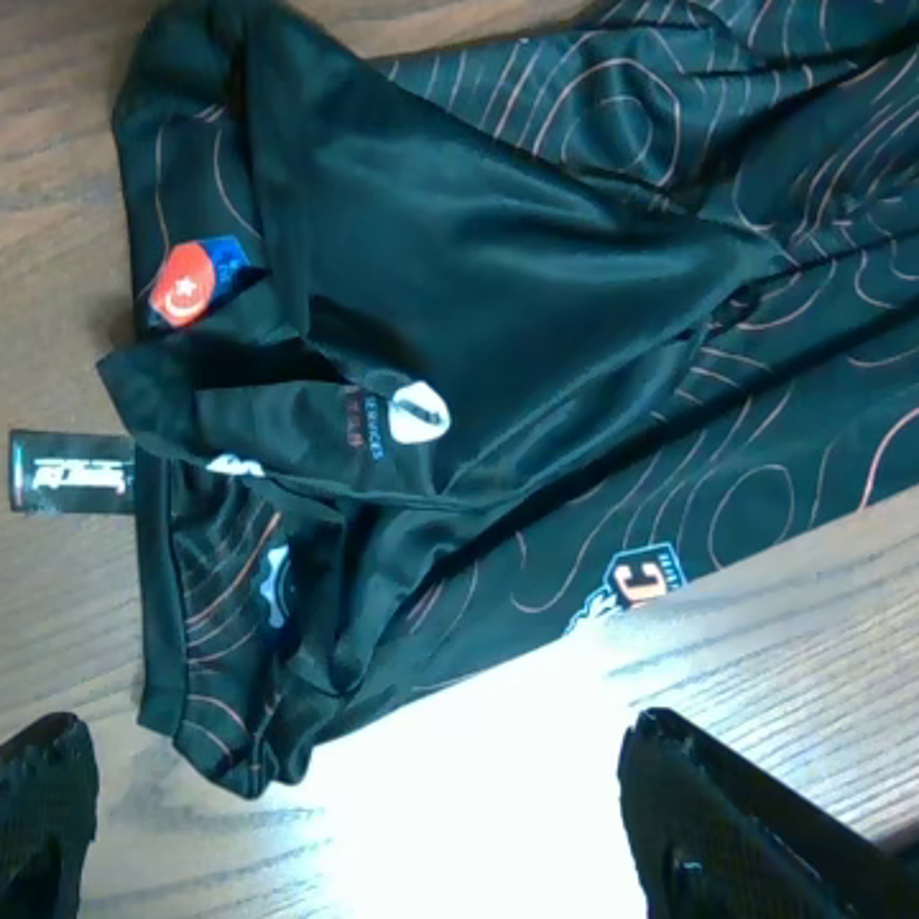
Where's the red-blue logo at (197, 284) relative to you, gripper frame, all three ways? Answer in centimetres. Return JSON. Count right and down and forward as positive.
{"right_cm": -5.7, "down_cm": 0.0, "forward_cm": 21.5}
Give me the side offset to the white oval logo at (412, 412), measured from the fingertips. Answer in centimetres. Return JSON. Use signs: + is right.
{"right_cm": 1.7}
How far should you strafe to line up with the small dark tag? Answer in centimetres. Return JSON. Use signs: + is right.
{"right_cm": -11.0}
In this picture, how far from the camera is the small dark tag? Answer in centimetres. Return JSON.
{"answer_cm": 31.3}
